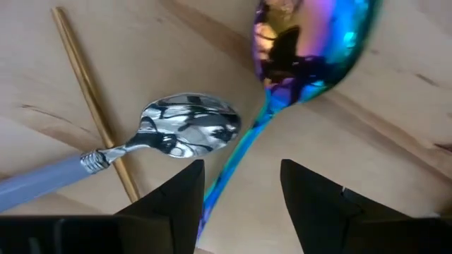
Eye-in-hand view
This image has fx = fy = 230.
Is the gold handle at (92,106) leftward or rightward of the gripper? Left
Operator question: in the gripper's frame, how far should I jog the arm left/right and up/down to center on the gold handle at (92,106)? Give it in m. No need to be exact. 0.07 m left / 0.03 m up
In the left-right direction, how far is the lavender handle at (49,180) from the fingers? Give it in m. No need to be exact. 0.11 m left
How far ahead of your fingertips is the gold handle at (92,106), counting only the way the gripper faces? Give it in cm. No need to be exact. Approximately 1 cm
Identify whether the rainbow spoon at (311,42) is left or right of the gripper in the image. Right
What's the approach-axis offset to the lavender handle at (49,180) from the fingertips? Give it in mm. Approximately 13 mm
